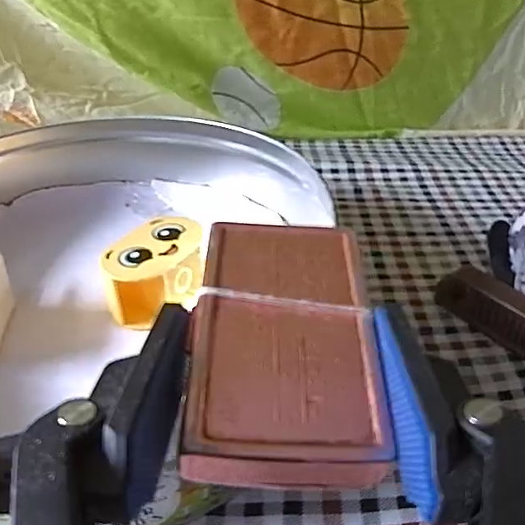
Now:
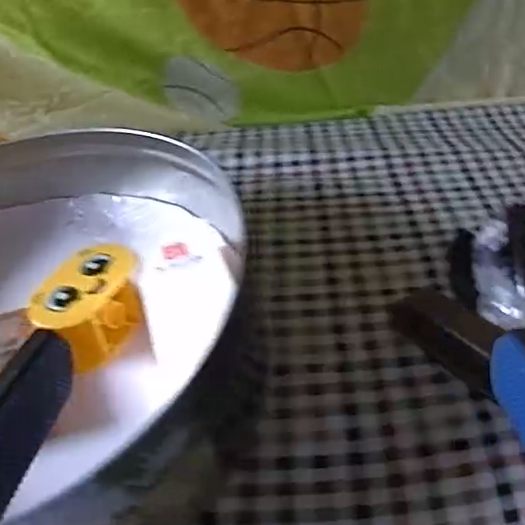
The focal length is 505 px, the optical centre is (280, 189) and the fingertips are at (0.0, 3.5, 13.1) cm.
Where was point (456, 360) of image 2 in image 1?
[495, 328]
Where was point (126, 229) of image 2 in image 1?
[185, 213]
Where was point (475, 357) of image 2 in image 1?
[518, 323]
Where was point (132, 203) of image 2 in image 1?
[190, 190]
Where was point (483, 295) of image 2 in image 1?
[519, 274]
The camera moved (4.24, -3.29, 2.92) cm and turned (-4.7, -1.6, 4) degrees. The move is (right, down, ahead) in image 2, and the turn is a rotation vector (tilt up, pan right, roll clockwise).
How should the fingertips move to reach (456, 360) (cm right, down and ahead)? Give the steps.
Match in image 1: (495, 328)
Lens distortion: significant, but it mostly cancels in the depth
With the camera's turn undone = (495, 328) rotated by (4.7, 1.6, -4) degrees = (516, 270)
Disparity in y = 270 - 360 = -90 px
Pixels from centre = 270 - 189 = 81 px
Depth = (focal length * move down - pixels from centre * move ahead) / disparity = (505 * (-3.29) - 81 * 2.92) / (-90) = (-1661.45 - 236.52) / (-90) = -1897.97 / (-90) = 21.1 cm
Right of the camera ≈ 8.1 cm
Down from the camera ≈ 7.8 cm
Offset = (right, down, depth) - fingertips = (8.1, 7.8, 21.1) - (0.0, 3.5, 13.1) = (8.1, 4.3, 8.0) cm
Would the fingertips close on that exact spot? no
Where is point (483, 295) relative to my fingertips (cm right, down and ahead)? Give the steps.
Match in image 1: (519, 274)
Lens distortion: significant, but it mostly cancels in the depth
With the camera's turn undone = (519, 274) rotated by (4.7, 1.6, -4) degrees = (538, 215)
Disparity in y = 215 - 295 = -80 px
Pixels from centre = 215 - 189 = 26 px
Depth = (focal length * move down - pixels from centre * move ahead) / disparity = (505 * (-3.29) - 26 * 2.92) / (-80) = (-1661.45 - 75.92) / (-80) = -1737.37 / (-80) = 21.7 cm
Right of the camera ≈ 9.5 cm
Down from the camera ≈ 4.9 cm
Offset = (right, down, depth) - fingertips = (9.5, 4.9, 21.7) - (0.0, 3.5, 13.1) = (9.5, 1.4, 8.6) cm
Would the fingertips close on that exact spot? no
